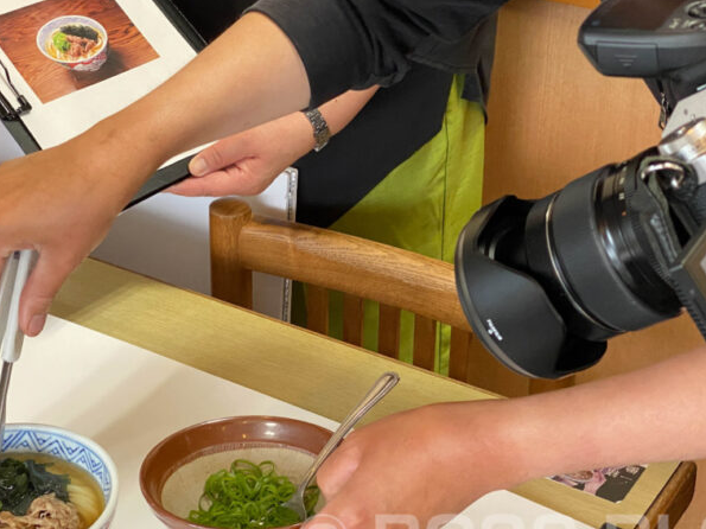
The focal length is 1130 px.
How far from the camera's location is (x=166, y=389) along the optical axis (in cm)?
98

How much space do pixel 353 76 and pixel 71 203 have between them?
0.31 metres

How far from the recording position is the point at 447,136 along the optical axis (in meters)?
1.46

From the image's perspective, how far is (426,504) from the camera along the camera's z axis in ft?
2.31

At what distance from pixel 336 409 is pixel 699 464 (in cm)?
123

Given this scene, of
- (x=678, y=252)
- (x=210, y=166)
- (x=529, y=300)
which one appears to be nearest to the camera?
(x=678, y=252)

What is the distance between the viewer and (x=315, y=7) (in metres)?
0.99

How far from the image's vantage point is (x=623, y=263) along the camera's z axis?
45cm

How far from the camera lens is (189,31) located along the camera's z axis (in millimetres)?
1304

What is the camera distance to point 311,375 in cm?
100

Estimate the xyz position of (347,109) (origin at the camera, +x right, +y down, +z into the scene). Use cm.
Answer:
(-1, -18, 130)

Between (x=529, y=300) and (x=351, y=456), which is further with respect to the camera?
(x=351, y=456)

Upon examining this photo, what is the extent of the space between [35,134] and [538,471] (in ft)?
2.20

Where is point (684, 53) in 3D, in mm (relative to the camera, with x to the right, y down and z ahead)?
(118, -75, 410)

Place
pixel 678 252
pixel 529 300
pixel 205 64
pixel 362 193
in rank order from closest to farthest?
pixel 678 252 → pixel 529 300 → pixel 205 64 → pixel 362 193

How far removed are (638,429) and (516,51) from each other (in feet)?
4.08

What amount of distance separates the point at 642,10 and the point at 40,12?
0.92 meters

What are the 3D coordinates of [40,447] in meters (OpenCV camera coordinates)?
(-0.23, 0.13, 0.81)

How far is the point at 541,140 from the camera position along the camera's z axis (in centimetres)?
190

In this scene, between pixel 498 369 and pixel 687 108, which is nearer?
pixel 687 108

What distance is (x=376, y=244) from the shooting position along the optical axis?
3.90 ft

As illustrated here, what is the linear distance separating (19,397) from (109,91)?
1.31 feet

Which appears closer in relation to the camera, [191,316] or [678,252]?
[678,252]
